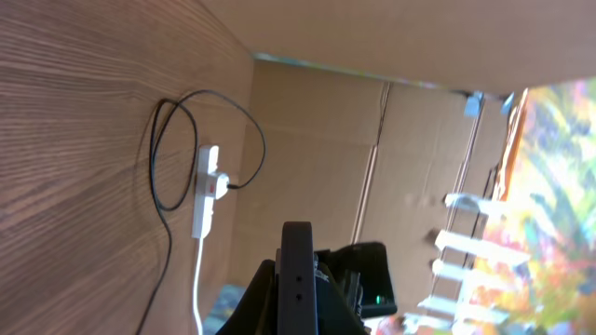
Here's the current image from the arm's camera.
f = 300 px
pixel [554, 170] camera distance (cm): 100
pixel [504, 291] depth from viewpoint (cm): 108
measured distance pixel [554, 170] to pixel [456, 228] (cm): 37
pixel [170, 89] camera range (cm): 46
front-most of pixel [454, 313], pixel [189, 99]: pixel [189, 99]
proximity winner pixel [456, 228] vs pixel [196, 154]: pixel [196, 154]
